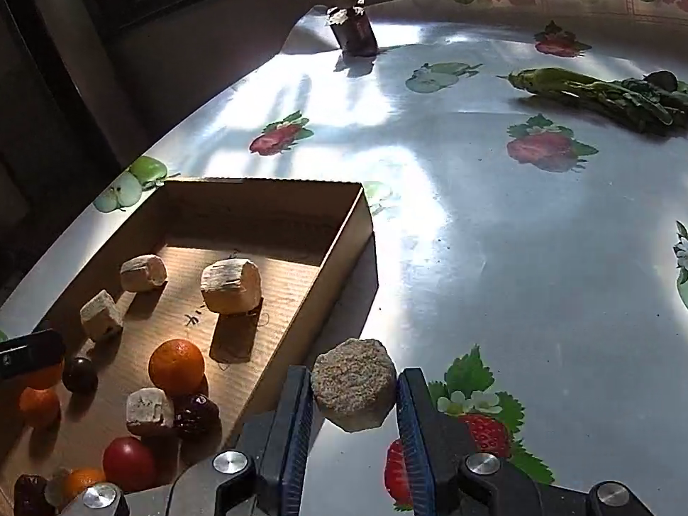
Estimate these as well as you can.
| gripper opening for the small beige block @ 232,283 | 37 millimetres |
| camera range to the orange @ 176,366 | 219 millimetres |
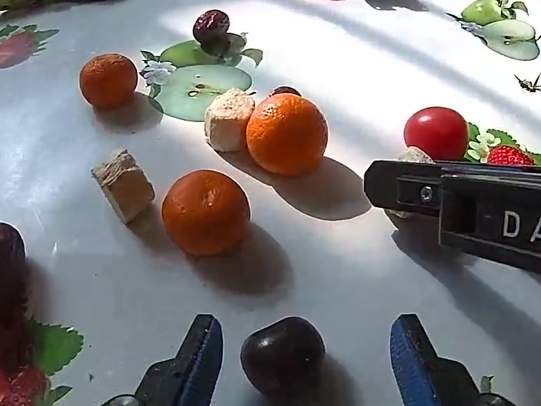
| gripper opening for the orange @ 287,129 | 35 millimetres |
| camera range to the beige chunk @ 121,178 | 148 millimetres |
